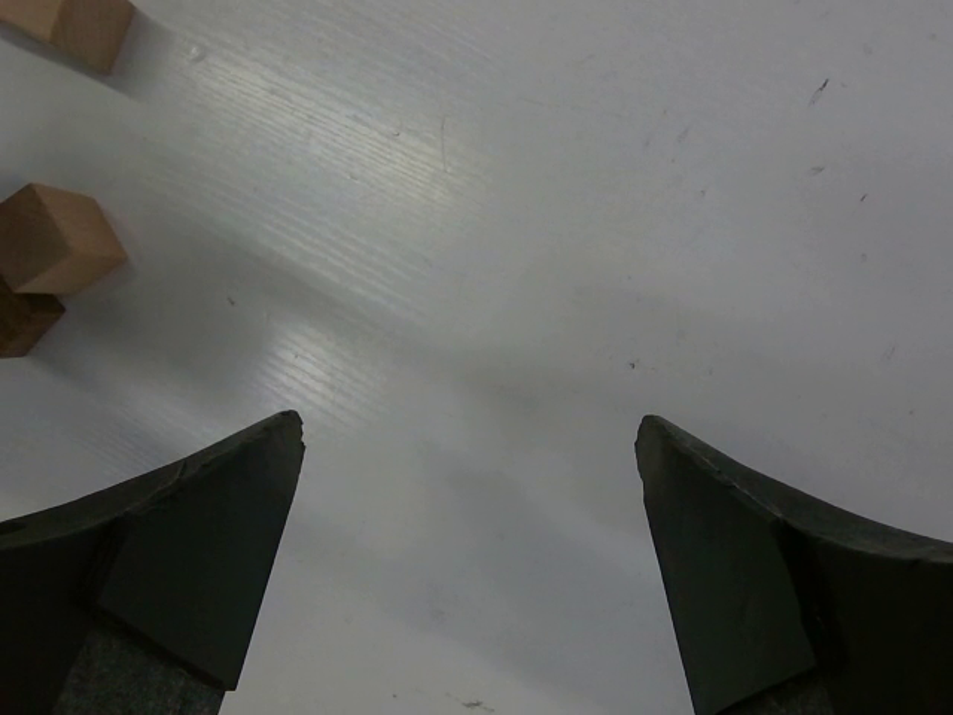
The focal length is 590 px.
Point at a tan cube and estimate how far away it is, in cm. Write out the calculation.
Pixel: (61, 246)
Edges: (63, 191), (63, 294)
Apparent span = 294 − 191 = 103 px
Real span ≈ 4.0 cm
Depth = focal length × real span ÷ apparent span = 590 × 4.0 ÷ 103 = 22.9 cm
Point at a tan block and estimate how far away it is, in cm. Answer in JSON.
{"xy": [84, 29], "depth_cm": 21.5}
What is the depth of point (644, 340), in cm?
22.6
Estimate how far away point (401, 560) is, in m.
0.242
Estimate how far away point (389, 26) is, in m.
0.225
